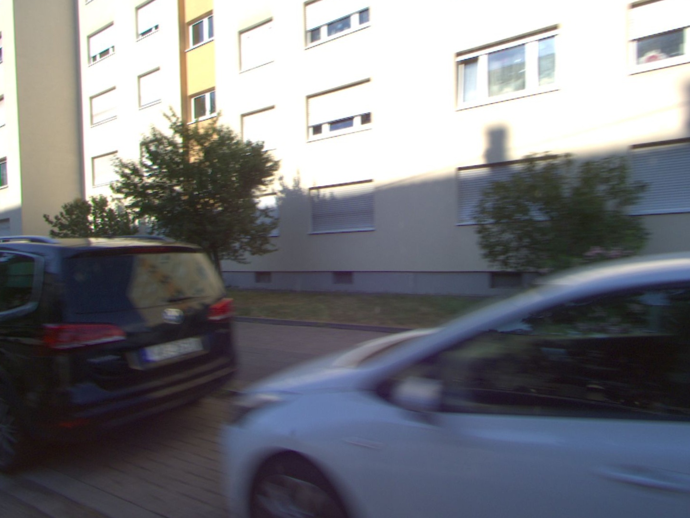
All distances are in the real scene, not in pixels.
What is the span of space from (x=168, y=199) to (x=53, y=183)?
559 inches

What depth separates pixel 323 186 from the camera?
14535mm

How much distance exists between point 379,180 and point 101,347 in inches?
411

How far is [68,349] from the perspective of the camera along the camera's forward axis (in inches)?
130

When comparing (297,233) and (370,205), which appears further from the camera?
(297,233)

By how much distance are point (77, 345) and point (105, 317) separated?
0.24 m

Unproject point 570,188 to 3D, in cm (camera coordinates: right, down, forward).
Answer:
(486, -146, 993)

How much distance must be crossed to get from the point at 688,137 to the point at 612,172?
1.79 metres

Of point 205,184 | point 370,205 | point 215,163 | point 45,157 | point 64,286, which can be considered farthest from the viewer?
point 45,157

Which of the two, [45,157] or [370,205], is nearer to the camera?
[370,205]

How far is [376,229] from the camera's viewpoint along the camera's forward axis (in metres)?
13.3

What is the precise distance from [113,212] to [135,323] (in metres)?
17.0

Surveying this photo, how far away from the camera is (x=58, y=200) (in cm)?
2283

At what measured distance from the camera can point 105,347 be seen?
3.35 m

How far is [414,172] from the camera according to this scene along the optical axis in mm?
12490

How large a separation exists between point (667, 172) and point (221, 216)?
32.2 ft

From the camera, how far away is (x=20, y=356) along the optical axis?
11.3 ft

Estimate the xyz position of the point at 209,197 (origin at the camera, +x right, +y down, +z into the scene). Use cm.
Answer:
(-337, -148, 1185)

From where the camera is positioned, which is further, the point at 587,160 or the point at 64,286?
the point at 587,160

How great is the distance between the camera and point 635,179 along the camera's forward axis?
9472mm

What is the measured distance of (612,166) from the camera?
947 cm

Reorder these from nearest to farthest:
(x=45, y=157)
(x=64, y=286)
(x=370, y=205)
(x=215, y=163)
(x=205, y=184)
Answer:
(x=64, y=286) < (x=215, y=163) < (x=205, y=184) < (x=370, y=205) < (x=45, y=157)

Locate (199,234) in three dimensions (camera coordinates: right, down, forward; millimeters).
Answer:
(-3787, -617, 12402)
